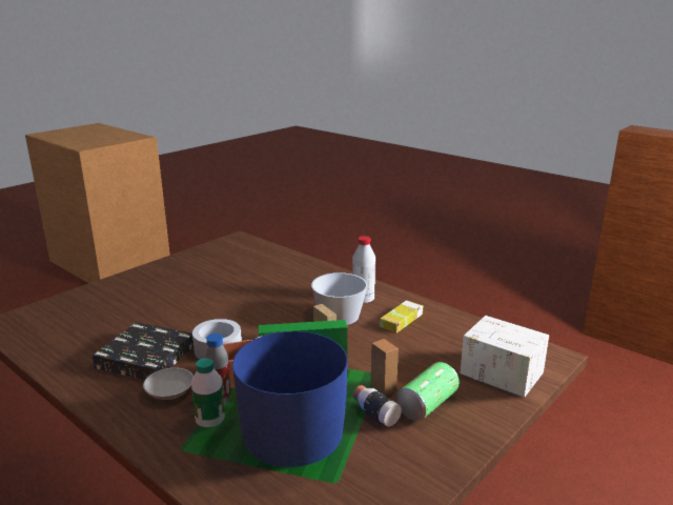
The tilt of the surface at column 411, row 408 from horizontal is 90°.
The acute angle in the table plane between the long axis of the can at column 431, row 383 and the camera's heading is 41°.
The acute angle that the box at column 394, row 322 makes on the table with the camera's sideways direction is 52°.
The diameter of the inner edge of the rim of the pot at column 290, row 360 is 19.2 cm.
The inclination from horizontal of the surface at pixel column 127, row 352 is 0°.
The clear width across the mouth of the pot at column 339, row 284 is 12.6 cm.
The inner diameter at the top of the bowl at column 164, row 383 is 9.2 cm.
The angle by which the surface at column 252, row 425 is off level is 86°.
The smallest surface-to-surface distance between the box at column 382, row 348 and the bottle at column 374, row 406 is 2.9 cm.
